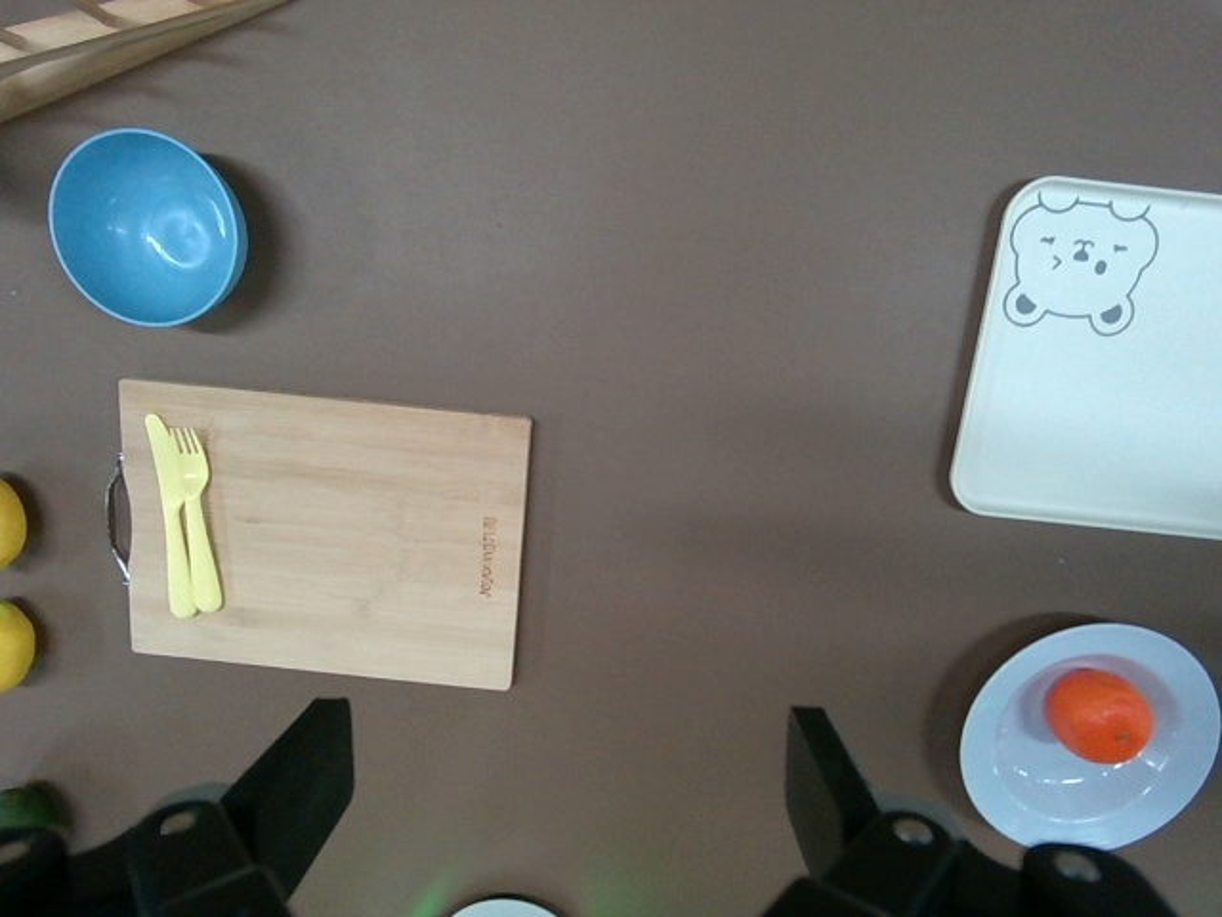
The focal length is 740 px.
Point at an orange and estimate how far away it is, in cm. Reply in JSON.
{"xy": [1096, 711], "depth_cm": 59.9}
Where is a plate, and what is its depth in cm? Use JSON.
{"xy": [1001, 763], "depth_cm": 65.8}
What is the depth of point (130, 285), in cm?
55.2
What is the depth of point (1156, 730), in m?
0.66
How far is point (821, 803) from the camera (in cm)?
12.4
